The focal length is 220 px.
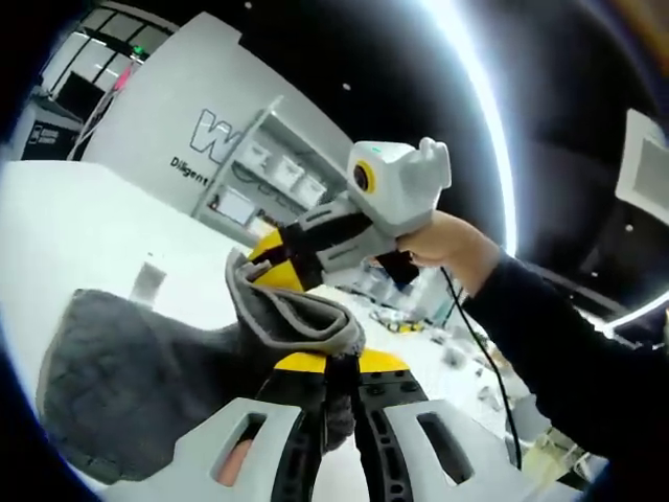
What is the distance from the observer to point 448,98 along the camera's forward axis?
203.5 cm

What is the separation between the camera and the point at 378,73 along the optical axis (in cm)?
217.2

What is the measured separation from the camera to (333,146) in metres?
3.374

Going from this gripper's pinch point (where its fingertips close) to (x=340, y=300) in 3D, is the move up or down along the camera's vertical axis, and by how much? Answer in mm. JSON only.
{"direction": "down", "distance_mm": 205}

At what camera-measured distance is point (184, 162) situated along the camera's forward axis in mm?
2175

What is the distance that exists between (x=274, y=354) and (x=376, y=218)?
142 mm

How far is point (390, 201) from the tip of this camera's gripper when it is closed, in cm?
11.4

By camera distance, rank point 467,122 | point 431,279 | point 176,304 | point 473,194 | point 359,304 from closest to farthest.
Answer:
point 176,304, point 359,304, point 467,122, point 473,194, point 431,279

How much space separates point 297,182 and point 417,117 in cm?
195.2

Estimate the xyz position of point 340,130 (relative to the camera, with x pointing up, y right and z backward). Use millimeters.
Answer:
(2018, 32, -3349)

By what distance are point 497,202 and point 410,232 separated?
418.0 centimetres

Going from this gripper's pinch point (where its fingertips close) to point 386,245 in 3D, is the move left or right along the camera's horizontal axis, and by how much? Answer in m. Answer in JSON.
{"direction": "right", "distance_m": 0.048}

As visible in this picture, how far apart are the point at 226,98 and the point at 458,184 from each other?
3.985 m

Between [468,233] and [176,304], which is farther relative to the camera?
[176,304]

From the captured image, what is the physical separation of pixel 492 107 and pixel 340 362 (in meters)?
2.395

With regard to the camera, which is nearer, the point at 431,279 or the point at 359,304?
the point at 359,304

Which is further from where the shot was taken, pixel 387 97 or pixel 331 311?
pixel 387 97

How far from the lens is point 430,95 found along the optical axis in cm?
215.0

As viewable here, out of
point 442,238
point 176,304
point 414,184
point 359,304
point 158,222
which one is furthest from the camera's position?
point 359,304

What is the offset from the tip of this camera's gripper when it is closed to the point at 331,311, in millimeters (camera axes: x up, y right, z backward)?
(13, -1, -10)

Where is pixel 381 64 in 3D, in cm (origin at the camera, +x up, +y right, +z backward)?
(232.2, 53.3, -200.8)

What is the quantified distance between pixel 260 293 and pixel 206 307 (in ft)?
0.752

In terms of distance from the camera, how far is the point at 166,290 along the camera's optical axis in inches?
10.44

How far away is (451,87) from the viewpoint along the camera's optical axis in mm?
1856

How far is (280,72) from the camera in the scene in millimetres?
2503

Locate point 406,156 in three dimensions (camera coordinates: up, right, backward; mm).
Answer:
(74, 53, -157)

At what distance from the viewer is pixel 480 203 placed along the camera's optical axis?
3513 millimetres
